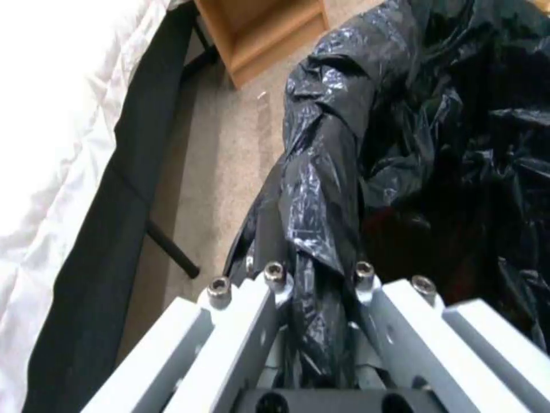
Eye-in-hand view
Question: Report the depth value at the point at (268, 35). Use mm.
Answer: 1057

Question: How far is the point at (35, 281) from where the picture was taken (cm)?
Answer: 29.7

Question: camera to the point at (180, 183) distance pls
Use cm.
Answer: 95.4

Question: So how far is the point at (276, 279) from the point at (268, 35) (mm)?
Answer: 1086

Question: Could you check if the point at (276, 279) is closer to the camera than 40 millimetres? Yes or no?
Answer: No

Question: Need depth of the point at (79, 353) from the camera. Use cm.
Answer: 36.3

